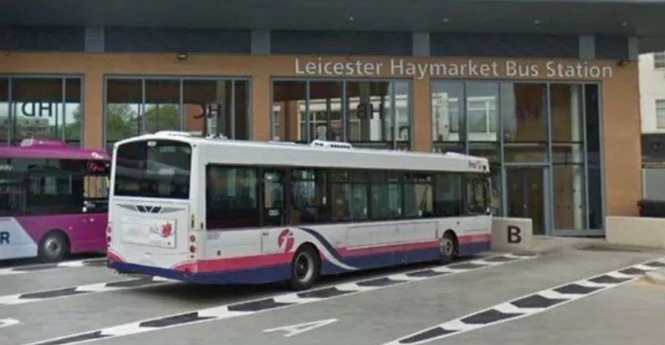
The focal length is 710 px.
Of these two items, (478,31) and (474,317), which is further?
(478,31)

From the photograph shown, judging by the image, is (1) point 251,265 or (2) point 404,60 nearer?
(1) point 251,265

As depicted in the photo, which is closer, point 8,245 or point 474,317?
point 474,317

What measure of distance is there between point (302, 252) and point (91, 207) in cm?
721

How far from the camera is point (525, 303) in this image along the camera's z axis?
39.9 ft

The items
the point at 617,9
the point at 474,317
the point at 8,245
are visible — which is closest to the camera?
the point at 474,317

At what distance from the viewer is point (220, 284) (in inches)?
506

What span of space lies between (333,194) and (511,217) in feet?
41.9

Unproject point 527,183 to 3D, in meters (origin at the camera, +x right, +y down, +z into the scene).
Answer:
(7.06, 0.41, 25.66)

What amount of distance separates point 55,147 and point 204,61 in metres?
7.19

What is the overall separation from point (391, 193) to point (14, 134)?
1363 centimetres

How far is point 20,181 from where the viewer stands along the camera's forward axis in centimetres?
1665

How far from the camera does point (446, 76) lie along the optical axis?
2509 centimetres

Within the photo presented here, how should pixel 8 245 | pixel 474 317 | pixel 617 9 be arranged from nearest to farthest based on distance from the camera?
pixel 474 317 < pixel 8 245 < pixel 617 9

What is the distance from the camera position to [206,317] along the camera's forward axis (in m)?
10.7

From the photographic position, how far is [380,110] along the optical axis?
81.3 ft

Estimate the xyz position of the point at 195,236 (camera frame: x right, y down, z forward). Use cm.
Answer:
(-224, 104, 1154)

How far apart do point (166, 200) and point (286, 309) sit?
276cm

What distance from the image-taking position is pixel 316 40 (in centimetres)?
2431

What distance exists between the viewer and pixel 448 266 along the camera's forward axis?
57.2 feet

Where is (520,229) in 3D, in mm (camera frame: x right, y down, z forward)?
(5638, 1703, 21248)

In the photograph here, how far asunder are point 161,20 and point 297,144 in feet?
34.1

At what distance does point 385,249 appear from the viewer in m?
15.7
